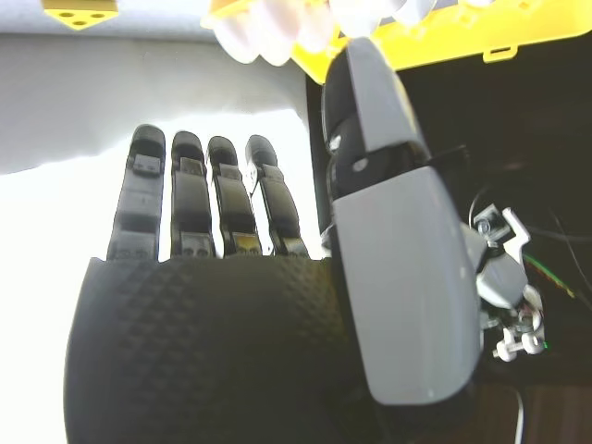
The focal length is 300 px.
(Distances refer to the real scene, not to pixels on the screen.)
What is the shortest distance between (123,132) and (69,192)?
8.9 cm

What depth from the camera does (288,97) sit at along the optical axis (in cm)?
46.7

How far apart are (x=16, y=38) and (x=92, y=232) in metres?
0.204

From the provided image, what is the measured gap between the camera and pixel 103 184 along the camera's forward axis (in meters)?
0.325

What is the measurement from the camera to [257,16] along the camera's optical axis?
0.732 ft

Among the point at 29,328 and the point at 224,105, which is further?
the point at 224,105

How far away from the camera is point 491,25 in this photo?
0.250 meters

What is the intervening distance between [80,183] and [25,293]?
0.414 feet

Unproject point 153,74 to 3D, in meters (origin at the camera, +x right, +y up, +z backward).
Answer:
(-0.178, 0.191, -0.350)

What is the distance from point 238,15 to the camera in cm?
23.5

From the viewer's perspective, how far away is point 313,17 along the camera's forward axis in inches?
8.99

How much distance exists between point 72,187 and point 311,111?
358 millimetres

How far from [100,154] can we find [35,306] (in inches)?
6.92

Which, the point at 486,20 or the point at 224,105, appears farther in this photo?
the point at 224,105

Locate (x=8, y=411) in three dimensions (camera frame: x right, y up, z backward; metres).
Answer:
(-0.301, -0.188, -0.285)

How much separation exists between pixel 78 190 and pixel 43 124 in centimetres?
7.3

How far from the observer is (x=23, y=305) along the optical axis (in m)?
0.288

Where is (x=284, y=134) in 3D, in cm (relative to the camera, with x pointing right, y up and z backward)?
(-2.3, 15.1, -46.2)

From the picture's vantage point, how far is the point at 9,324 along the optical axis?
0.283m

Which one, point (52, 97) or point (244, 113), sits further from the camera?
point (244, 113)

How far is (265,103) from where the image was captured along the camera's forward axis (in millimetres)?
443
